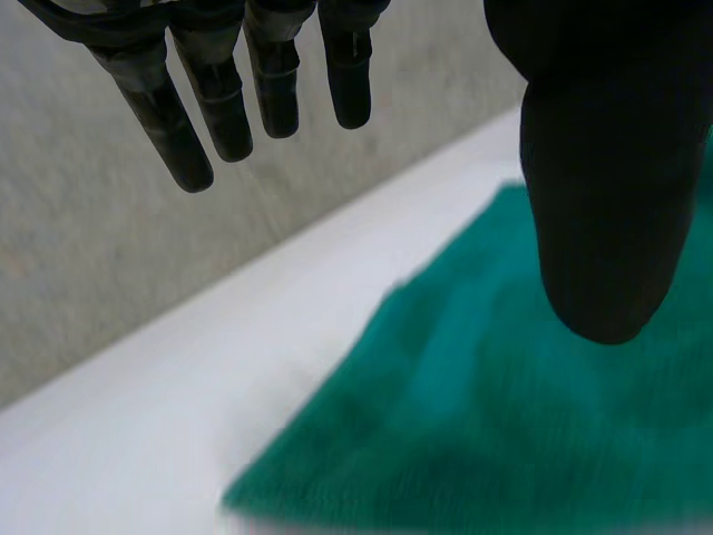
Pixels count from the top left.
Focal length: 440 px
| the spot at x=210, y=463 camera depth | 27.2 cm. |
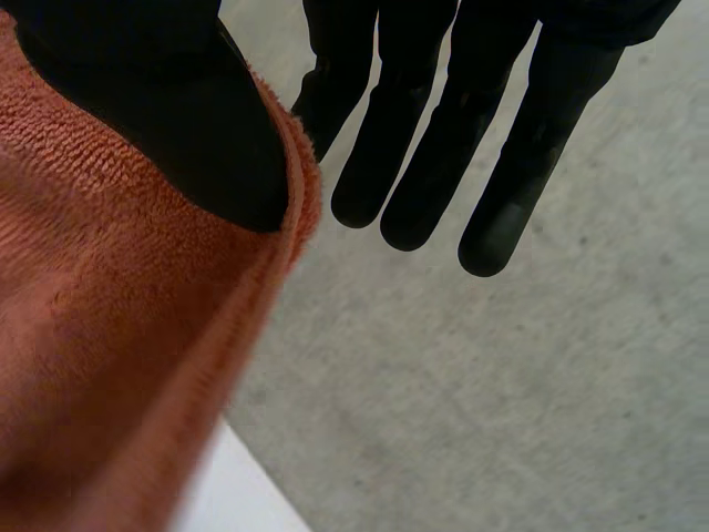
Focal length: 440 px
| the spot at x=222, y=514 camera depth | 54.9 cm. |
